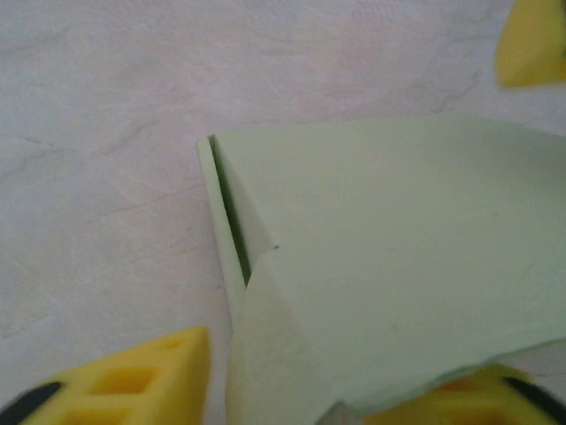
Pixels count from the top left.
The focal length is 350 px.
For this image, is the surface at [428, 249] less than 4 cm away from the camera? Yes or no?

no

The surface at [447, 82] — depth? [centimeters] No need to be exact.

Depth: 29 cm.

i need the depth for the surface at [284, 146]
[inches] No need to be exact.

The surface at [284, 146] sits about 6 in away.

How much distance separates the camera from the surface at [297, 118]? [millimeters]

Looks like 237 mm.

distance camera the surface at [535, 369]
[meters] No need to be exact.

It's roughly 0.15 m from the lens.

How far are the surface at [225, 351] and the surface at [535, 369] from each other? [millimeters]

~132 mm

